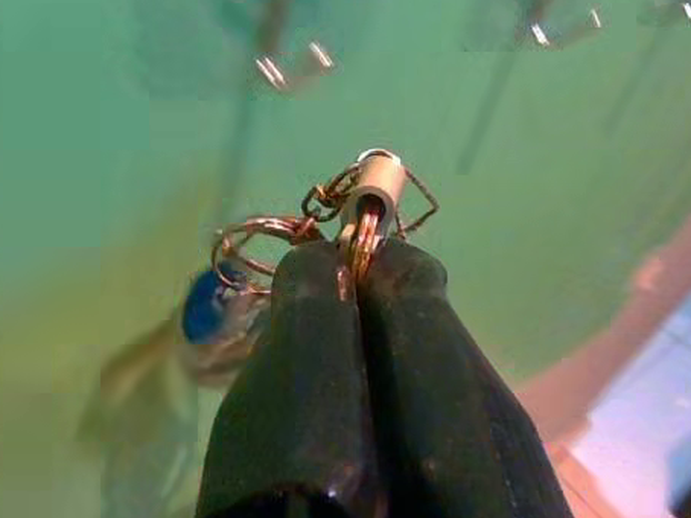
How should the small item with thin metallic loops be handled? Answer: It should be gripped gently and moved slowly so that the thin loops do not bend or snag.
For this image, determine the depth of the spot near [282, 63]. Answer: Roughly 13.4 cm
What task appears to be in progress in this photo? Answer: The gripper appears to be holding or lifting a small metallic item with wire-like loops.
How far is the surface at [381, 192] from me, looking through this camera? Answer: Roughly 10.0 cm
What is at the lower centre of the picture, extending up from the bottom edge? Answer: A pair of dark gripper jaws
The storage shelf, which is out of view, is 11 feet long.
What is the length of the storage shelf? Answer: The storage shelf is 11 feet long.
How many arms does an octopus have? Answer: An octopus has eight arms.
